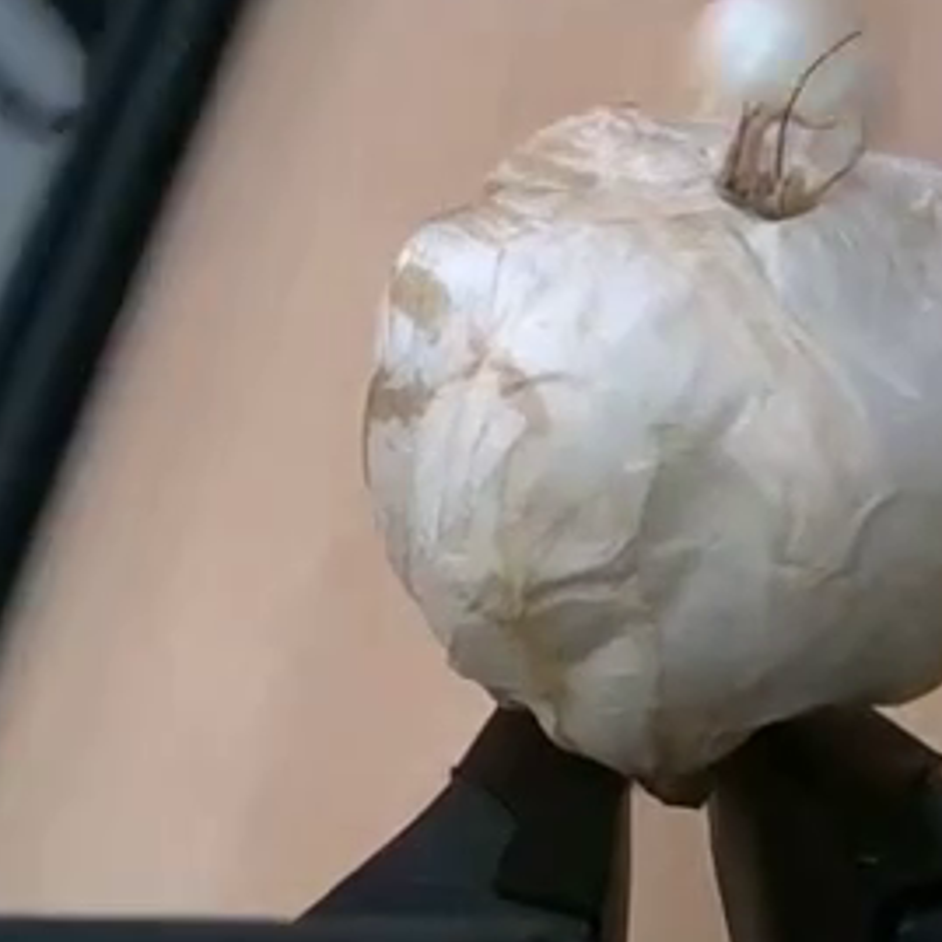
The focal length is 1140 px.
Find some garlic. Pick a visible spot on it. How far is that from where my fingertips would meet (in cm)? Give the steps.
Where the fingertips would meet: pixel (667, 703), depth: about 11.0 cm
Garlic: pixel (730, 404), depth: about 5.9 cm
Forward = object depth - fingertip depth = 5.9 - 11.0 = -5.1 cm
Right of the fingertips: about -0.1 cm
Down from the fingertips: about -2.4 cm
Distance = sqrt(forward^2 + right^2 + down^2) = sqrt((-5.1)^2 + (-0.1)^2 + (-2.4)^2) = 5.6 cm
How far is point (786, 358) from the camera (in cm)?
6.0
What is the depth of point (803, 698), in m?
0.064
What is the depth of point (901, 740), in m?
0.080
